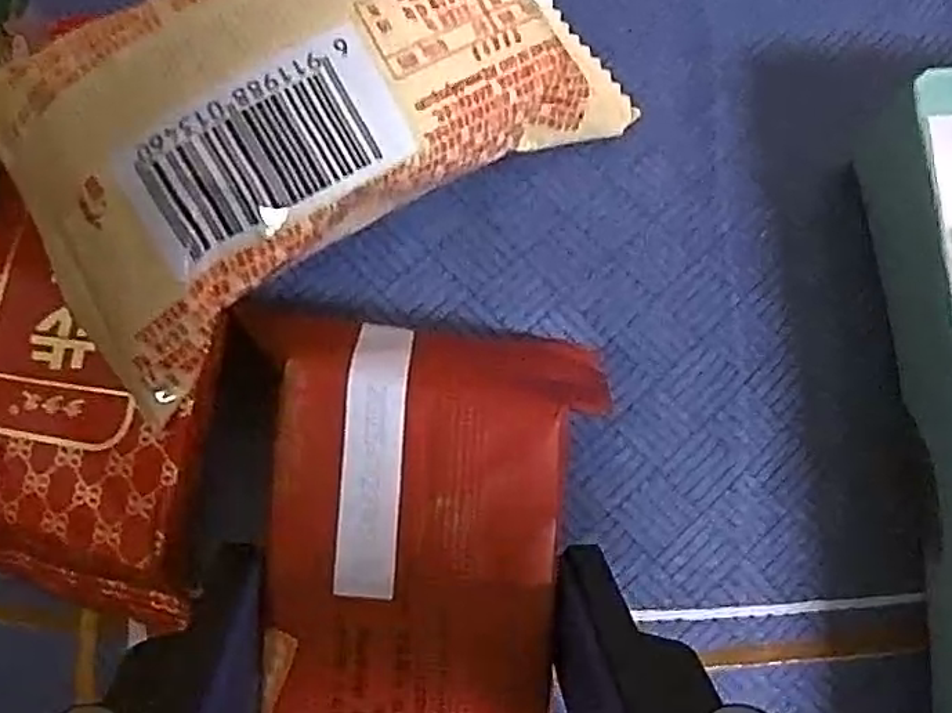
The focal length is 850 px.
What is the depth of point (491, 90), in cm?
12.6
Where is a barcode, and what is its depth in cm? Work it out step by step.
Position in the image: (225, 184)
Opposite edges: (160, 217), (359, 107)
Apparent span = √((359 − 160)² + (217 − 107)²) = 227 px
Physical span ≈ 3.2 cm
Distance = focal length × physical span / apparent span = 850 × 3.2 / 227 = 12.0 cm
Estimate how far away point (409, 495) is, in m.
0.113
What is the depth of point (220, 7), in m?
0.114
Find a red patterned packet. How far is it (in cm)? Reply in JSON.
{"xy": [417, 445], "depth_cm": 11.4}
